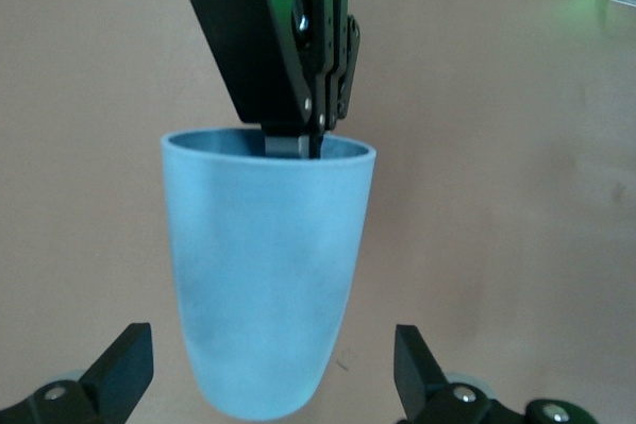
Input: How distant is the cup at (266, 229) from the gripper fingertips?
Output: 1.9in
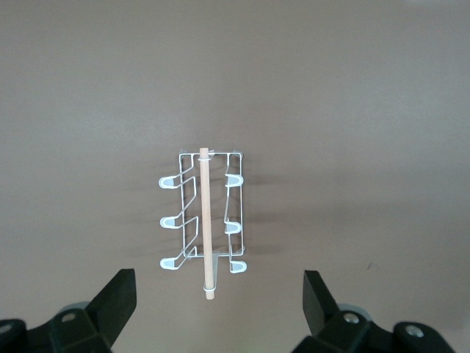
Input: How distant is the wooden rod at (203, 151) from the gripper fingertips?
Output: 11.7in
